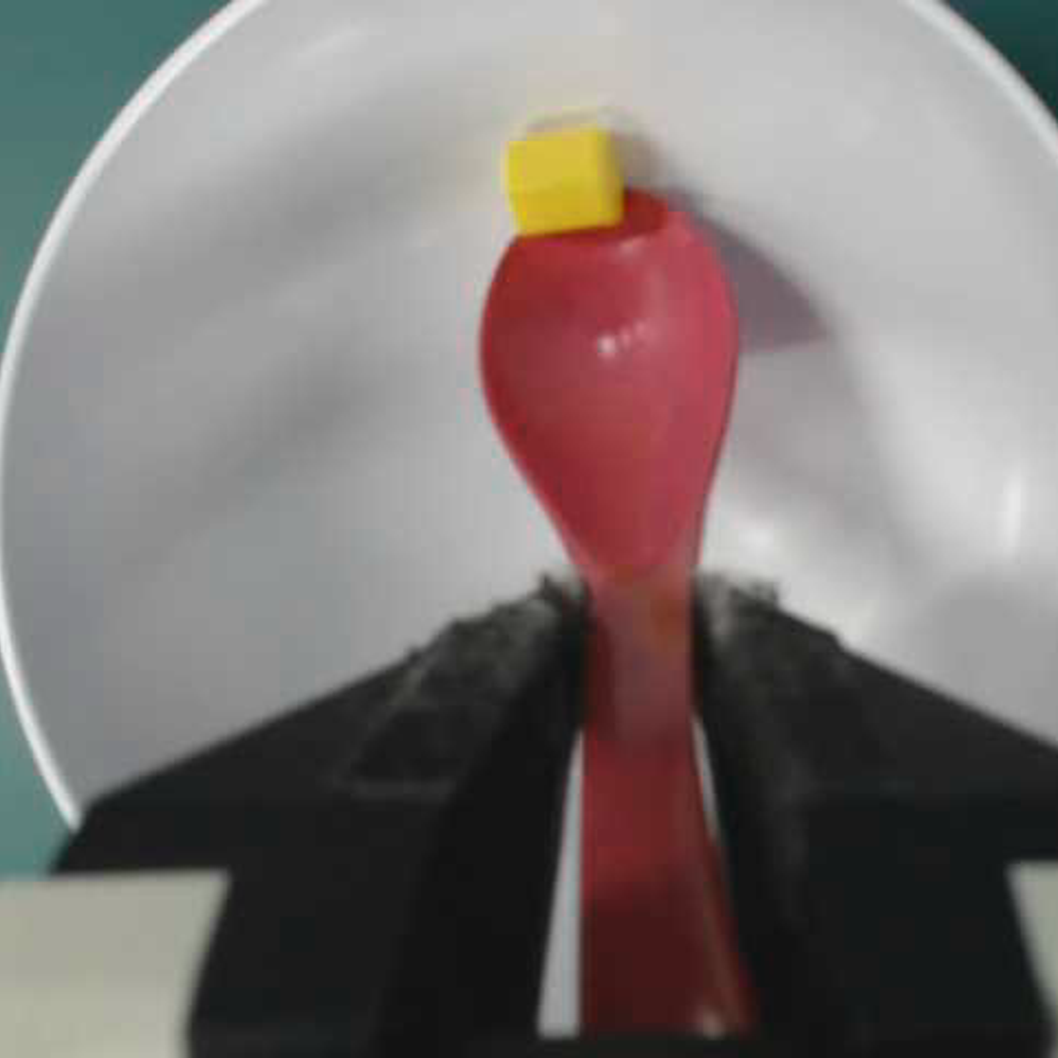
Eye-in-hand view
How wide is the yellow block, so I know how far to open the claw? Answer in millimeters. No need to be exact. roughly 15 millimetres
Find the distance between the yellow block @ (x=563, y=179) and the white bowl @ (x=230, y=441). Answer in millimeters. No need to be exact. roughly 60 millimetres
